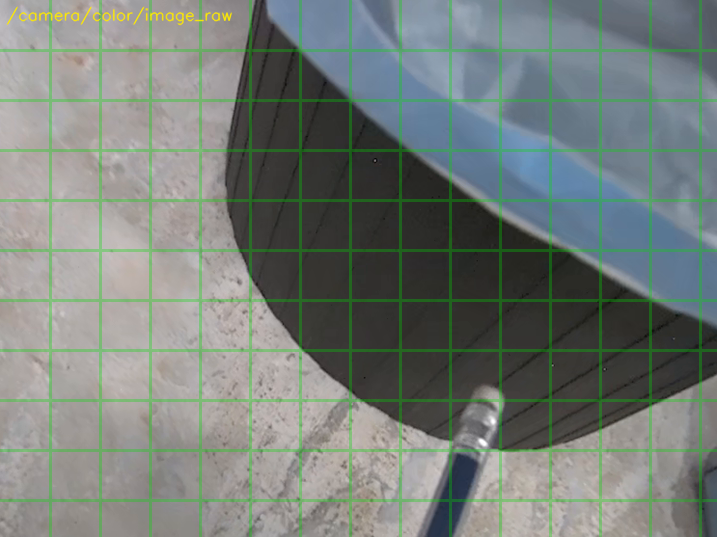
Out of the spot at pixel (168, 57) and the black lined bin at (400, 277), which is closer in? The black lined bin at (400, 277)
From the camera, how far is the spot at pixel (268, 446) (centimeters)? Around 18.8 centimetres
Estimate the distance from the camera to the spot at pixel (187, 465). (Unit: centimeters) Around 17.5 centimetres
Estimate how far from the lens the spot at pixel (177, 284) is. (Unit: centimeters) Around 20.8 centimetres
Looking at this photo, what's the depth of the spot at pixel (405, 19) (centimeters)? Around 11.3 centimetres
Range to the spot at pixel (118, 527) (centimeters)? Around 15.7 centimetres
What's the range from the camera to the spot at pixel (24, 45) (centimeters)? Around 23.9 centimetres
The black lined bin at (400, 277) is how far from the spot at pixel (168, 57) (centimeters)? Around 15.2 centimetres
